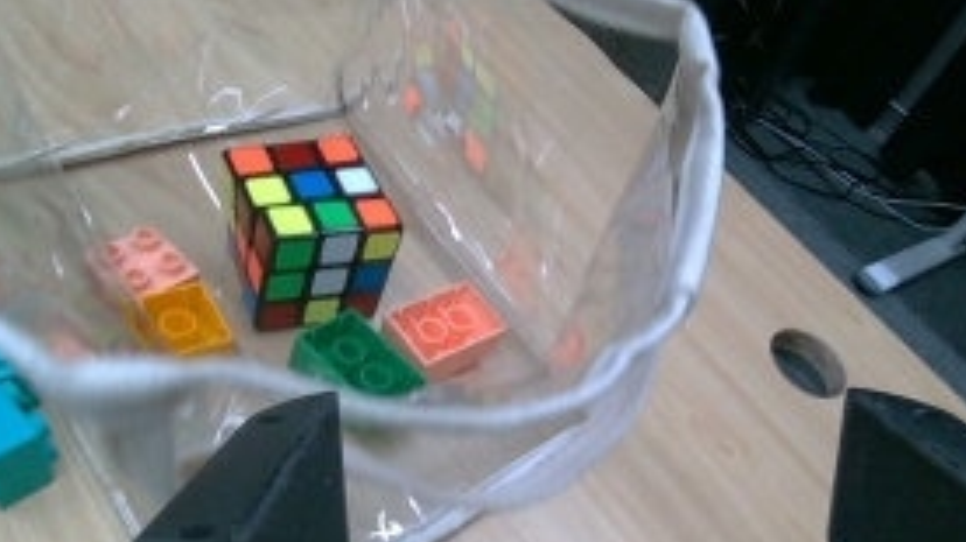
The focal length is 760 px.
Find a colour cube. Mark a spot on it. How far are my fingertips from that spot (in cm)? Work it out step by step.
Where the fingertips would meet: at (584, 429), depth ≈ 11.2 cm
Colour cube: at (316, 222), depth ≈ 29.7 cm
Forward = object depth − fingertip depth = 29.7 − 11.2 = 18.5 cm
Right of the fingertips ≈ -9.0 cm
Down from the fingertips ≈ -7.0 cm
Straight-line distance = √(forward² + right² + down²) = √(18.5² + (-9.0)² + (-7.0)²) = 21.7 cm
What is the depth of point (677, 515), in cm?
34.4
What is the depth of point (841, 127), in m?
2.050
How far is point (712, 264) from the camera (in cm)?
46.2
